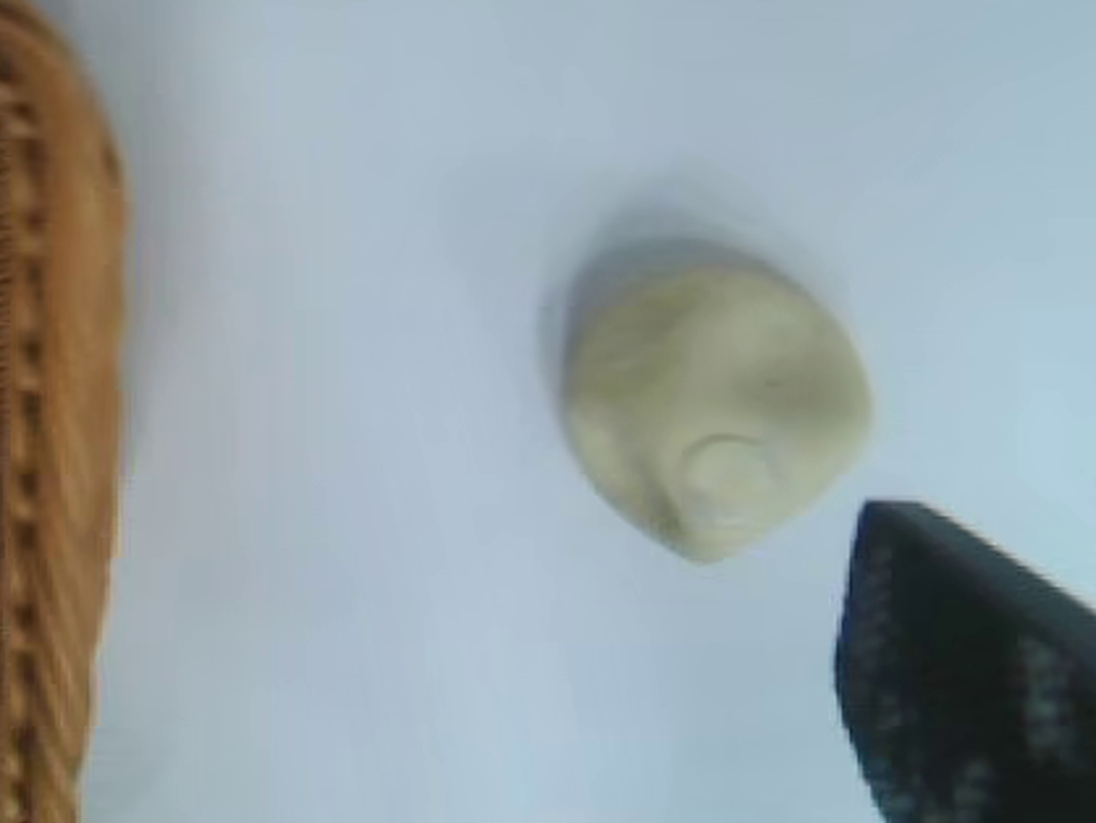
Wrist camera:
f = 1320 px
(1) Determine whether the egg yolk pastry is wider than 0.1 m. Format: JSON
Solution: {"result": false}
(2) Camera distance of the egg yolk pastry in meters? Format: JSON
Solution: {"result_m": 0.26}
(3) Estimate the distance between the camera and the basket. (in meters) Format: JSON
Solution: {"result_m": 0.22}
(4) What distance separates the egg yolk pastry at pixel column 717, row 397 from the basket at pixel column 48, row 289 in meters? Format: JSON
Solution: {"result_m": 0.13}
